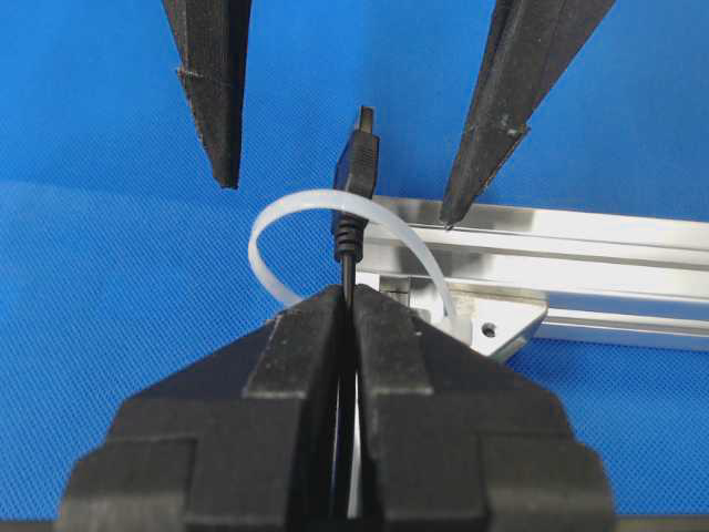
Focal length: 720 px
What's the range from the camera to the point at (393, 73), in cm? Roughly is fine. 28
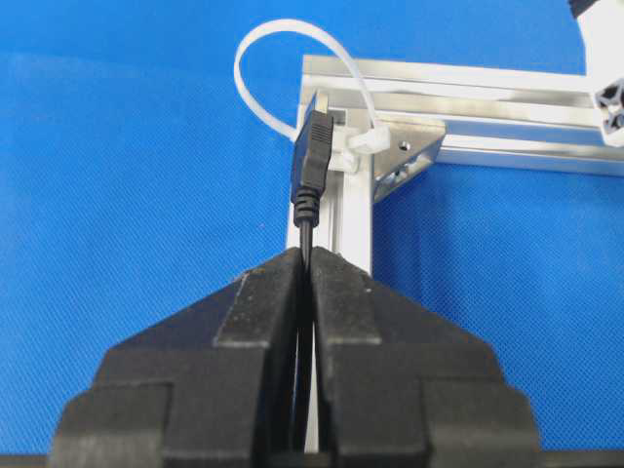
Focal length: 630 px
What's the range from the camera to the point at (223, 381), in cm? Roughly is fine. 7
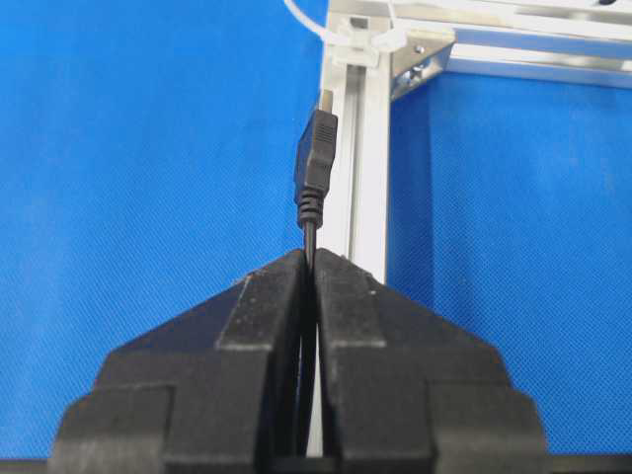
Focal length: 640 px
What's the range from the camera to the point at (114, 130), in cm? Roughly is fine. 28
